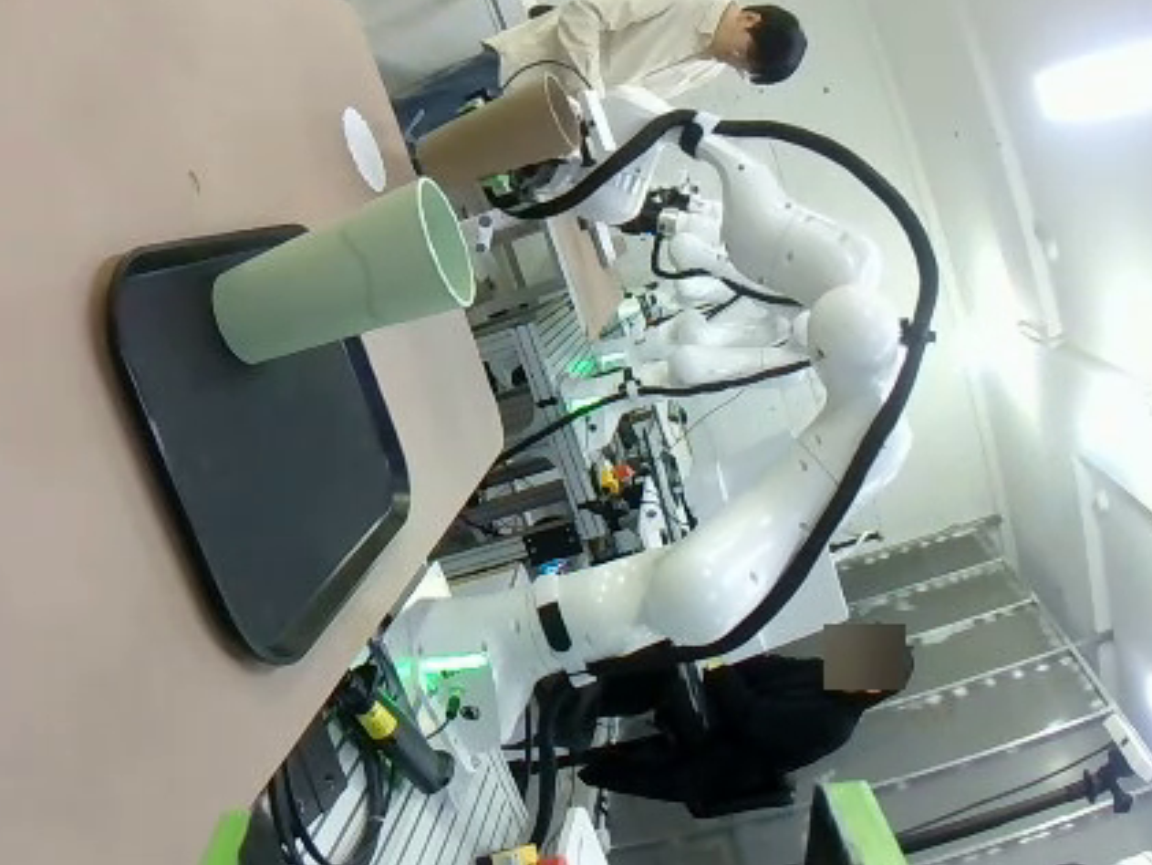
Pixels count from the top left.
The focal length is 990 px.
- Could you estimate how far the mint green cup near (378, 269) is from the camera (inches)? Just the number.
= 23.1
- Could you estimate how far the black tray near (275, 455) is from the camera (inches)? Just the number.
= 25.9
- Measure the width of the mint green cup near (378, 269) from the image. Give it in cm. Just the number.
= 7.2
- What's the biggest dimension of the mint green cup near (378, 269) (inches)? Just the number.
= 6.7
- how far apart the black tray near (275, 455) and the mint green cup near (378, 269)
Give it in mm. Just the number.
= 155
